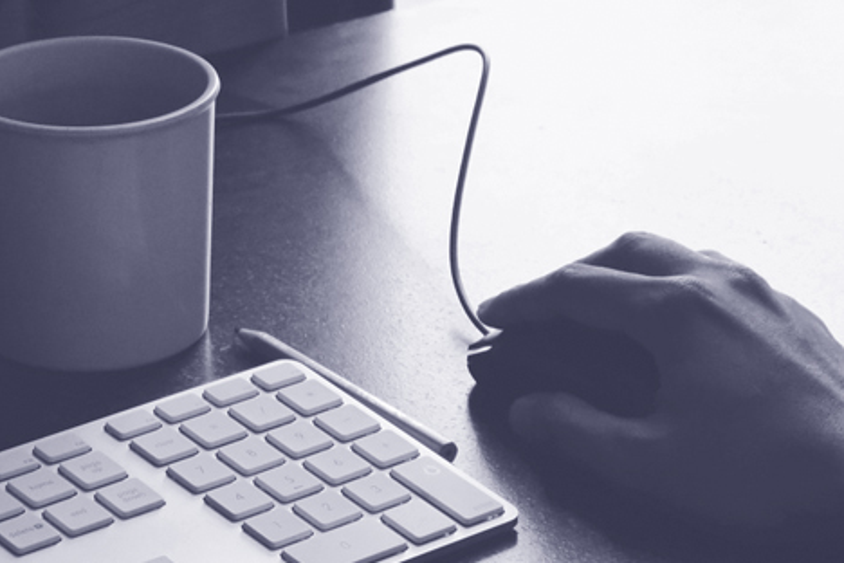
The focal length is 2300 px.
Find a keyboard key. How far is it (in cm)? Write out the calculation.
Pixel: (448, 491)
Edges: (399, 466), (496, 515)
Size in the image = sqrt((496 - 399)**2 + (515 - 466)**2) = 109 px
Actual size ~ 3.1 cm
Distance from the camera = focal length * actual size / size in the image = 2300 * 3.1 / 109 = 65.4 cm
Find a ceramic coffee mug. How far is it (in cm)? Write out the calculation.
Pixel: (76, 197)
Edges: (62, 38), (87, 367)
Size in the image = sqrt((87 - 62)**2 + (367 - 38)**2) = 330 px
Actual size ~ 10.3 cm
Distance from the camera = focal length * actual size / size in the image = 2300 * 10.3 / 330 = 71.8 cm
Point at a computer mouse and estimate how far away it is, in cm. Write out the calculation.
Pixel: (568, 367)
Edges: (467, 356), (659, 378)
Size in the image = sqrt((659 - 467)**2 + (378 - 356)**2) = 193 px
Actual size ~ 5.8 cm
Distance from the camera = focal length * actual size / size in the image = 2300 * 5.8 / 193 = 69.1 cm
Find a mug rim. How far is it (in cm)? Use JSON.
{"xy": [89, 129], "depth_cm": 68.9}
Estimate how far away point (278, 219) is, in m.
0.841
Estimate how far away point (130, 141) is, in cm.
69.4
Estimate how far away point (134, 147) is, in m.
0.696
